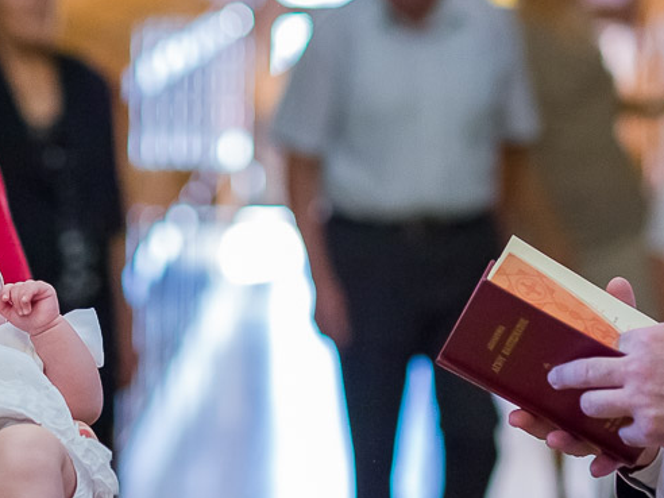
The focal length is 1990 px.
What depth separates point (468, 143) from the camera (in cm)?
541

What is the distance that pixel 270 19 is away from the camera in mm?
16813

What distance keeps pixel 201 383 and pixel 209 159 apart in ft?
7.25

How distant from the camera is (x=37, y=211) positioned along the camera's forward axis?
15.8 feet

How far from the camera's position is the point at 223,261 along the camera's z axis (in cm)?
1299

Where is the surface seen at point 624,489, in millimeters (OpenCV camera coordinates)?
(344, 283, 2351)

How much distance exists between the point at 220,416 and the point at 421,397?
1.34 metres

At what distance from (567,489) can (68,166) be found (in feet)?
8.21

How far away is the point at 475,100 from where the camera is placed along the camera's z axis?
544 centimetres

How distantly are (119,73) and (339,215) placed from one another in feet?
9.29

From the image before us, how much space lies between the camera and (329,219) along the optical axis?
5.50 m

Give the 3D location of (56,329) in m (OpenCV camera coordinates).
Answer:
(-0.29, 0.09, 2.09)

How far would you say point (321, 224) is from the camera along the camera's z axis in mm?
5518

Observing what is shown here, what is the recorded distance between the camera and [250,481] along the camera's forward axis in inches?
302

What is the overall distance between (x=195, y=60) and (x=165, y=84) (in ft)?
4.54

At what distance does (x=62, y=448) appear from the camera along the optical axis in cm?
187

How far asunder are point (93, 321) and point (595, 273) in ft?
12.4

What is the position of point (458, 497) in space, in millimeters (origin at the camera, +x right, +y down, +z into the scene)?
(344, 679, 5437)
